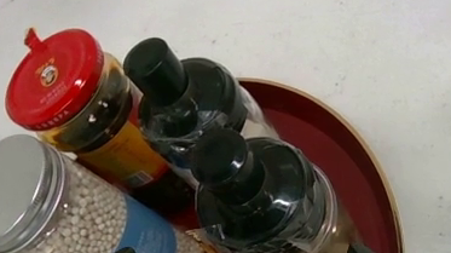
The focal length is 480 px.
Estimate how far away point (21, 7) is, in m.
0.602
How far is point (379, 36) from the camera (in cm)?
35.7
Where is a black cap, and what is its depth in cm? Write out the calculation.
Location: (151, 65)
Opposite edges: (135, 46), (179, 97)
Size in pixels = √((179 − 135)² + (97 − 46)²) = 67 px
Actual size ≈ 3.2 cm
Distance from the camera = focal length × actual size ÷ size in pixels = 480 × 3.2 ÷ 67 = 22.9 cm
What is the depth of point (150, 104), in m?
0.244
